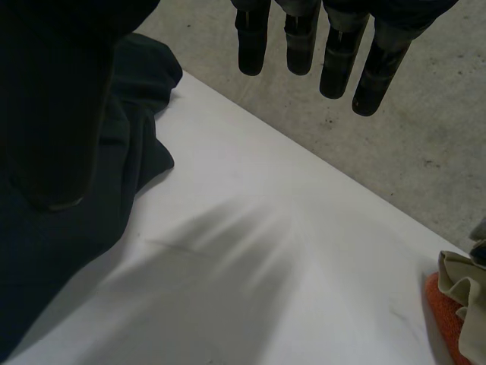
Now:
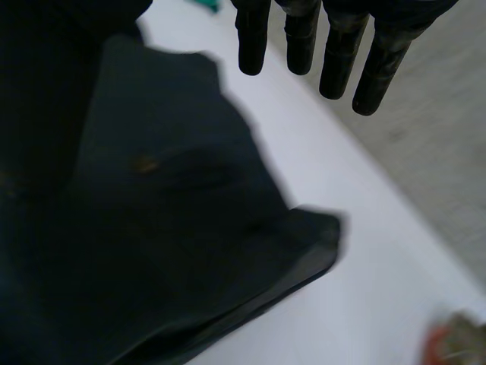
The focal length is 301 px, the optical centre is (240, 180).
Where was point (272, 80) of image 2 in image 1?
[201, 98]
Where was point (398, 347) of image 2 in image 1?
[403, 302]
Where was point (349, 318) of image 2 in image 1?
[345, 284]
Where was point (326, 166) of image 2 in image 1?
[276, 159]
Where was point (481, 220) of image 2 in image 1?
[428, 176]
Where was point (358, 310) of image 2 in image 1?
[351, 275]
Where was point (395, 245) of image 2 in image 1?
[364, 215]
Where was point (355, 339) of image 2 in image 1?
[358, 303]
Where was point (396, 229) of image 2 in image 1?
[360, 203]
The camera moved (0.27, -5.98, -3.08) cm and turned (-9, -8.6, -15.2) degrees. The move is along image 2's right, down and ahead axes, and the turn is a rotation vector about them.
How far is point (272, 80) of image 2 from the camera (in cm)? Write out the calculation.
Same point in image 1: (201, 98)
Lens distortion: small
Corrected for the turn = (201, 98) rotated by (9, 8.6, 15.2) degrees = (276, 43)
Disparity in y = 43 - 80 = -37 px
Pixels from centre = 43 - 180 = -137 px
Depth = (focal length * move down - pixels from centre * move ahead) / disparity = (301 * (-5.98) - (-137) * (-3.08)) / (-37) = (-1799.98 - 421.96) / (-37) = -2221.94 / (-37) = 60.1 cm
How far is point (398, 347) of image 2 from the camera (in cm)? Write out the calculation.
Same point in image 1: (403, 302)
Lens distortion: small
Corrected for the turn = (403, 302) rotated by (9, 8.6, 15.2) degrees = (420, 303)
Disparity in y = 303 - 347 = -44 px
Pixels from centre = 303 - 180 = 123 px
Depth = (focal length * move down - pixels from centre * move ahead) / disparity = (301 * (-5.98) - 123 * (-3.08)) / (-44) = (-1799.98 - (-378.84)) / (-44) = -1421.14 / (-44) = 32.3 cm
